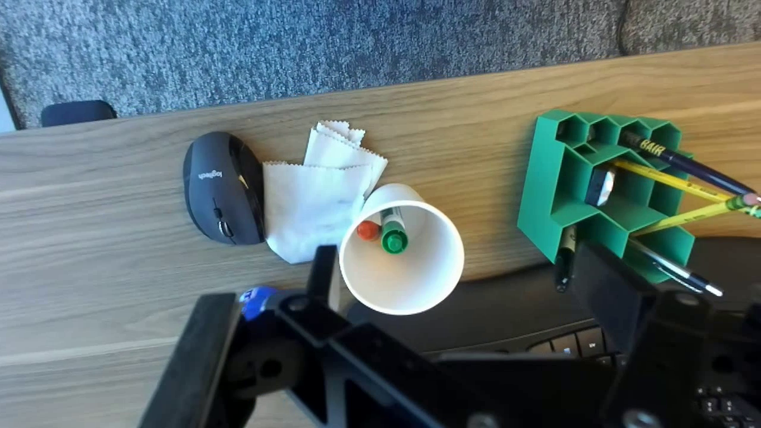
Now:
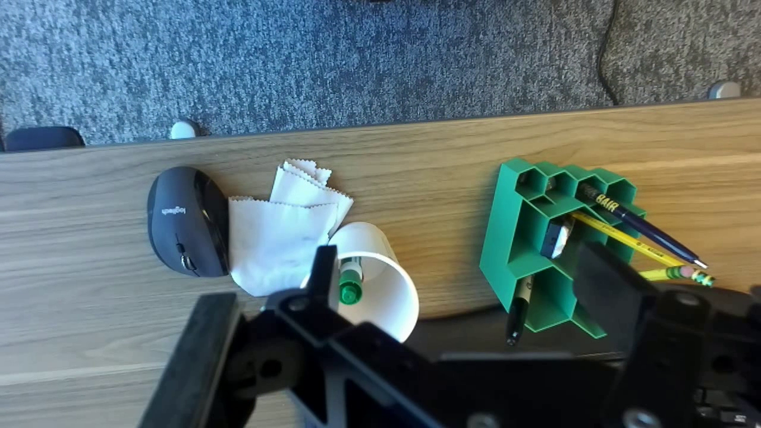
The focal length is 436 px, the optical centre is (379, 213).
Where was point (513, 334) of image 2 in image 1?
[563, 281]
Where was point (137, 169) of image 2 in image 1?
[171, 138]
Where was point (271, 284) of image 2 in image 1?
[308, 250]
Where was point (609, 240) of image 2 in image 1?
[655, 185]
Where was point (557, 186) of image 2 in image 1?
[596, 137]
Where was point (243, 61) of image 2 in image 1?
[258, 49]
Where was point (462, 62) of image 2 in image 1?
[479, 40]
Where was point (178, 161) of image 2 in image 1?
[212, 127]
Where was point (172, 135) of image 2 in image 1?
hidden
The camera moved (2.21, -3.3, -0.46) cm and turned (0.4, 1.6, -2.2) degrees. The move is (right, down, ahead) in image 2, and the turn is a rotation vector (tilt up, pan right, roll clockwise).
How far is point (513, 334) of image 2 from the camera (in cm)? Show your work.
Match in image 1: (563, 281)
Lens distortion: small
Without the rotation = (563, 281) rotated by (-0.4, -1.6, 2.2) degrees = (546, 290)
Parallax in y = 290 - 334 = -44 px
Pixels from centre = 290 - 213 = 77 px
Depth = (focal length · move down - pixels from centre · move ahead) / parallax = (436 · (-3.3) - 77 · (-0.46)) / (-44) = (-1438.8 - (-35.42)) / (-44) = -1403.38 / (-44) = 31.9 cm
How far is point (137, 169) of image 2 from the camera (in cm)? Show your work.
Match in image 1: (171, 138)
Lens distortion: small
Without the rotation = (171, 138) rotated by (-0.4, -1.6, 2.2) degrees = (159, 132)
Parallax in y = 132 - 169 = -37 px
Pixels from centre = 132 - 213 = -81 px
Depth = (focal length · move down - pixels from centre · move ahead) / parallax = (436 · (-3.3) - (-81) · (-0.46)) / (-37) = (-1438.8 - 37.26) / (-37) = -1476.06 / (-37) = 39.9 cm
